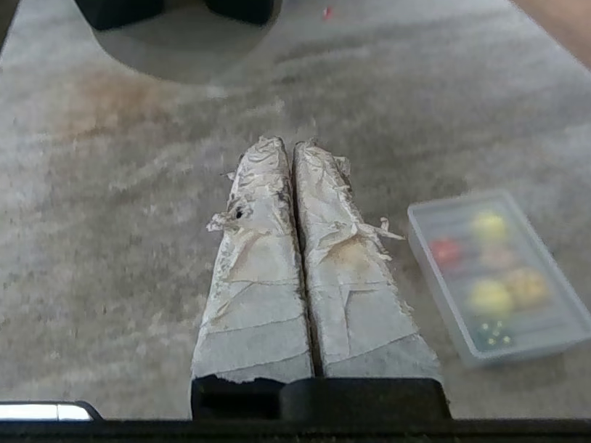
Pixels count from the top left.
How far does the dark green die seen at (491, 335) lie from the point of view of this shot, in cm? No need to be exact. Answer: 68 cm
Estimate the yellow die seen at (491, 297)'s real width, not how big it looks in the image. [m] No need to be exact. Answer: 0.06 m
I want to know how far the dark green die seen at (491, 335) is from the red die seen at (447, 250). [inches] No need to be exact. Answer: 6 in
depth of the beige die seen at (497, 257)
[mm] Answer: 754 mm
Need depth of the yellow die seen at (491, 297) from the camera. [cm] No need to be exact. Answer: 71 cm
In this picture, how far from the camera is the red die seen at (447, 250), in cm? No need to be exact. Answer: 77 cm
